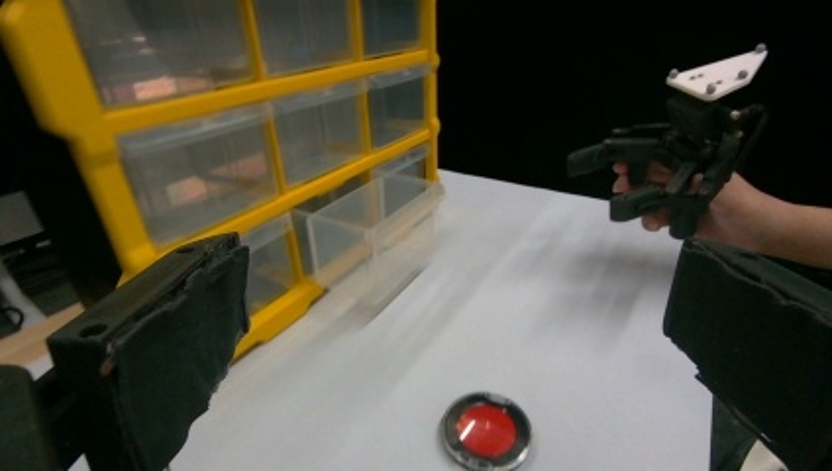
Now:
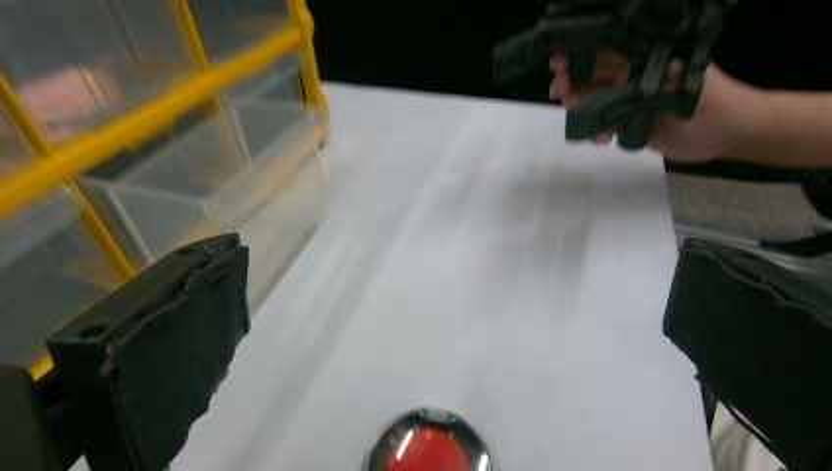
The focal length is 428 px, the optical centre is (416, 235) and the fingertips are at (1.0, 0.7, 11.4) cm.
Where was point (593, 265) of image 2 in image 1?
[637, 319]
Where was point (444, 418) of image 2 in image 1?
[501, 401]
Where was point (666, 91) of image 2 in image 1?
[686, 193]
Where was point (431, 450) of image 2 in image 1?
[489, 419]
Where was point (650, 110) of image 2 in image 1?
[675, 205]
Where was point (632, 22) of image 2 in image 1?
[672, 145]
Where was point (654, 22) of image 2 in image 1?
[685, 146]
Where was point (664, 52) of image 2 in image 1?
[689, 166]
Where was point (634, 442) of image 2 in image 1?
[646, 440]
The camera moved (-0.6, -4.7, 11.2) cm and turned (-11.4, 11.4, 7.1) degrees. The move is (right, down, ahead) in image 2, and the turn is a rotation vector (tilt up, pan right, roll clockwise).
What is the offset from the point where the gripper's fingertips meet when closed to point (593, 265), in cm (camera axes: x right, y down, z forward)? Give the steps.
Same point in image 1: (637, 319)
Lens distortion: small
Corrected for the turn = (637, 319) rotated by (11.4, -11.4, -7.1) degrees = (539, 209)
Shift in y = 209 - 265 = -56 px
Pixels from centre = 209 - 235 = -26 px
Depth = (focal length * move down - pixels from centre * move ahead) / shift = (428 * (-4.7) - (-26) * 11.2) / (-56) = (-2011.6 - (-291.2)) / (-56) = -1720.4 / (-56) = 30.7 cm
Right of the camera = (x - centre x) * depth / focal length = (593 - 416) * 30.7 / 428 = 12.7 cm
Down from the camera = (y - centre y) * depth / focal length = (265 - 235) * 30.7 / 428 = 2.2 cm
From the fingertips = (right, down, depth) - fingertips = (12.7, 2.2, 30.7) - (1.0, 0.7, 11.4) = (11.7, 1.5, 19.3) cm
Between the fingers? no
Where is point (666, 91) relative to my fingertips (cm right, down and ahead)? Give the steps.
Same point in image 1: (686, 193)
Lens distortion: small
Corrected for the turn = (686, 193) rotated by (11.4, -11.4, -7.1) degrees = (576, 86)
Shift in x = 576 - 666 = -90 px
Pixels from centre = 576 - 416 = 160 px
Depth = (focal length * move right - pixels from centre * move ahead) / shift = (428 * (-0.6) - 160 * 11.2) / (-90) = (-256.8 - 1792) / (-90) = -2048.8 / (-90) = 22.8 cm
Right of the camera: about 13.5 cm
Down from the camera: about -7.8 cm
From the fingertips = (right, down, depth) - fingertips = (13.5, -7.8, 22.8) - (1.0, 0.7, 11.4) = (12.5, -8.5, 11.4) cm
Between the fingers? no
